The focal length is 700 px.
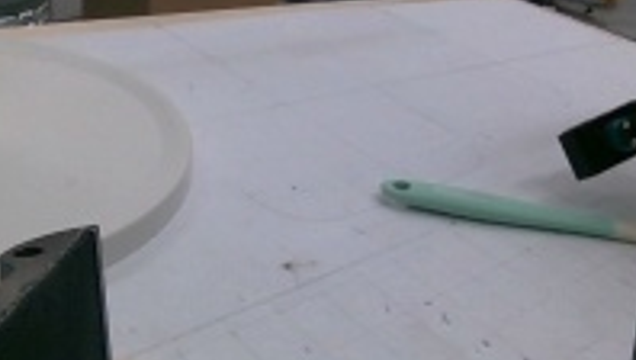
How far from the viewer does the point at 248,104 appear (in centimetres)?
37.4

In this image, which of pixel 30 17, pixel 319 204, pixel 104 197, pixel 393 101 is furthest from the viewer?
pixel 30 17

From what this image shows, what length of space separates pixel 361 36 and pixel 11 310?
0.452 m

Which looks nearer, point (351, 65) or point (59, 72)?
point (59, 72)

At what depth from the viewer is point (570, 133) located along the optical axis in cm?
32.8

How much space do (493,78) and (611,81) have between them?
0.107 meters

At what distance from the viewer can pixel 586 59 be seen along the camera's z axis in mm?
561

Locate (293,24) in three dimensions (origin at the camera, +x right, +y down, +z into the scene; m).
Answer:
(-0.018, -0.110, 0.507)

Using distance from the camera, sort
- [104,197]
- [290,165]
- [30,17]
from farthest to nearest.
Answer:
[30,17] → [290,165] → [104,197]

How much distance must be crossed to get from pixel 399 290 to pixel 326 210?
56 millimetres

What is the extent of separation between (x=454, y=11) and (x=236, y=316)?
1.508ft

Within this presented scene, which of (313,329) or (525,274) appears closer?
(313,329)

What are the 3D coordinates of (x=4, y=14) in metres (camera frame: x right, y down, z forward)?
(-0.463, -0.243, 1.040)

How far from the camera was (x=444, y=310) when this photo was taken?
0.248m

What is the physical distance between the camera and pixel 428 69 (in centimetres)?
47.5

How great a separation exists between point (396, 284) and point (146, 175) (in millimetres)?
106

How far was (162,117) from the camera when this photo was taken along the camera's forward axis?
1.046 ft

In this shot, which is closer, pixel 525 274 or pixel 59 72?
pixel 525 274

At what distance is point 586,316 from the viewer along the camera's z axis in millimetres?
260

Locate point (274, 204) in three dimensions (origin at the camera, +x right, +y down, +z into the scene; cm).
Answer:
(-1.8, 1.0, 29.2)

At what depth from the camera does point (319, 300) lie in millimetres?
241

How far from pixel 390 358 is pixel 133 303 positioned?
0.085 meters

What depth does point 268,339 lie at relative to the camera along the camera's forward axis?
220 mm
